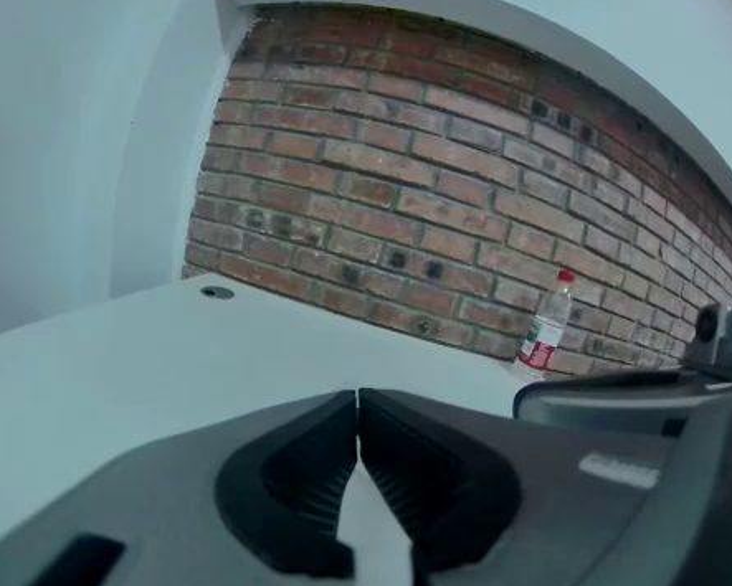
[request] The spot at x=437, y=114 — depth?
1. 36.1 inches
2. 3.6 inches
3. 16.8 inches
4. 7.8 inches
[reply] 3
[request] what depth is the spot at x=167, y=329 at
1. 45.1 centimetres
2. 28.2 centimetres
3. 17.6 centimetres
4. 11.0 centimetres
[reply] 2
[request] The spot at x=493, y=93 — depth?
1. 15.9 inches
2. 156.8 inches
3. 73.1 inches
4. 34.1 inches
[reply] 1
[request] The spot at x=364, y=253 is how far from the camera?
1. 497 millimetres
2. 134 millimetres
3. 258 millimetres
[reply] 1
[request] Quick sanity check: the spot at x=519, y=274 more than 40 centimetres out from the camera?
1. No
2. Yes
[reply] 2
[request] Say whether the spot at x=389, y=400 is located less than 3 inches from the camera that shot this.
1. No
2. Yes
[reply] 1
